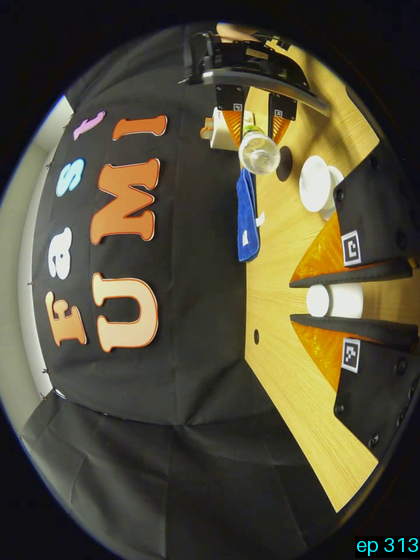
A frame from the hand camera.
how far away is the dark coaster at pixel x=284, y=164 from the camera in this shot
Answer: approximately 0.377 meters
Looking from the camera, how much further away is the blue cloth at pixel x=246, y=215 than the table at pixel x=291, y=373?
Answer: approximately 0.328 meters
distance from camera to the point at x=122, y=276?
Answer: approximately 0.648 meters
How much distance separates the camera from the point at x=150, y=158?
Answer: approximately 0.649 meters
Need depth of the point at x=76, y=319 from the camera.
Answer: approximately 0.605 meters
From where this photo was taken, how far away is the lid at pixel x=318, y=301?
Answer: approximately 0.100 meters
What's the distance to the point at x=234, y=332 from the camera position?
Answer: approximately 0.750 meters
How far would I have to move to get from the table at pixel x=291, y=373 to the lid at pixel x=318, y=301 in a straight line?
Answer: approximately 0.345 meters
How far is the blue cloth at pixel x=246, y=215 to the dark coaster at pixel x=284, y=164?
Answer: approximately 0.310 meters
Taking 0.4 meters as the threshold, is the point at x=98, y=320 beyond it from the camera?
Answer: yes
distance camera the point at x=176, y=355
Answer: approximately 0.692 meters
